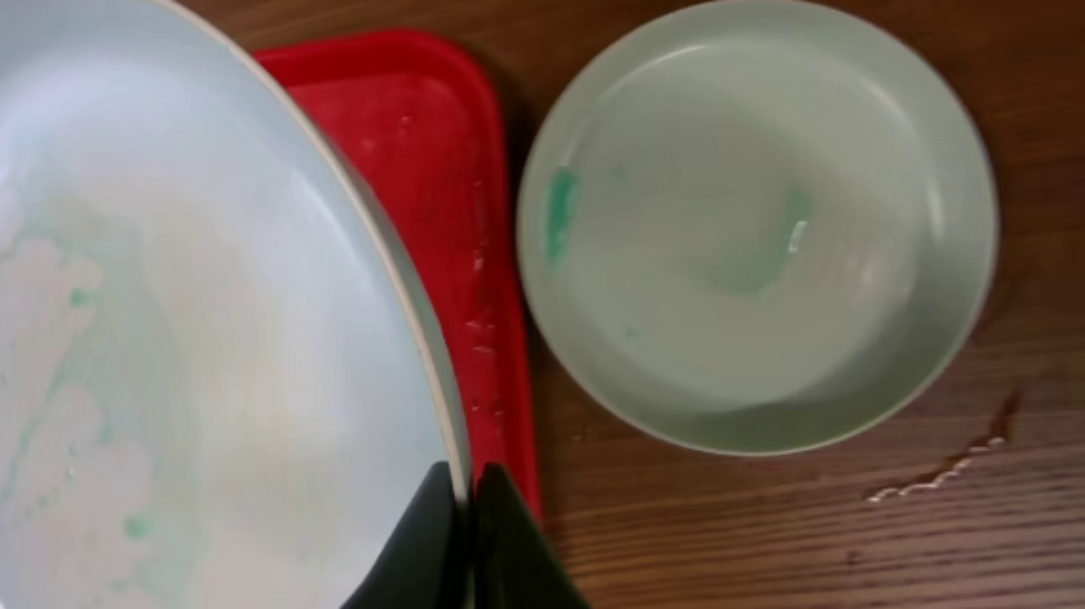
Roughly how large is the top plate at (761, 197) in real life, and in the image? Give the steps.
Actual size ≈ 19.4 cm
Edge pixels: (524, 272), (991, 179)
Apparent size = √((991 - 524)² + (272 - 179)²) = 476 px
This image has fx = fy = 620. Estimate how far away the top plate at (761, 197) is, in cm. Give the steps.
Depth = focal length × actual size / apparent size = 620 × 19.4 / 476 = 25.3 cm
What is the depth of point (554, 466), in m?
0.287
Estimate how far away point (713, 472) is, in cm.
27.7
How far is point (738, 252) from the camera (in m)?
0.273
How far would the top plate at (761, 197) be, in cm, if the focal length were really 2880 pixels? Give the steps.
Depth = focal length × actual size / apparent size = 2880 × 19.4 / 476 = 117.4 cm
